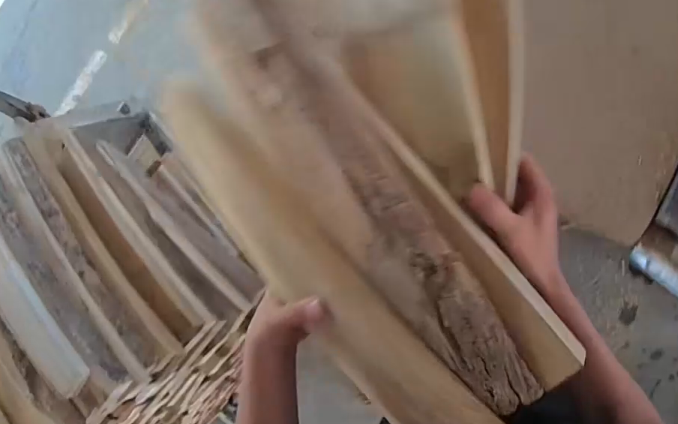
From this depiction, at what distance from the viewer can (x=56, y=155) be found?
683 mm

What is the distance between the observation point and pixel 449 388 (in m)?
0.342

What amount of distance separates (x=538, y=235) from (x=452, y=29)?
19.7 cm

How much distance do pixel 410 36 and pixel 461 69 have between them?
0.182 ft

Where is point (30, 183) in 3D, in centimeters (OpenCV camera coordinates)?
(-49.2, -2.3, 61.9)

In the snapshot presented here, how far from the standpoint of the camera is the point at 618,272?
130.3 cm

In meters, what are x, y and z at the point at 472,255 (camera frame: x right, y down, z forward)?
(0.103, 0.036, 0.349)

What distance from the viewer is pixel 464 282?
34.1 cm

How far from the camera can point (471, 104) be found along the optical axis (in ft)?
1.247

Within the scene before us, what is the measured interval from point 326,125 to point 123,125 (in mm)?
1401

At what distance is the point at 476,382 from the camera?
351mm

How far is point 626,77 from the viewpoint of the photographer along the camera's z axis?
588 mm

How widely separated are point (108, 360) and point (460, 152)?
0.471m

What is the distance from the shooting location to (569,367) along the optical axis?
1.079ft

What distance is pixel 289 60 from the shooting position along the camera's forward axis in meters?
0.375

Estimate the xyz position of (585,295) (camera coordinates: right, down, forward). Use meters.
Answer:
(0.768, 0.294, 1.296)
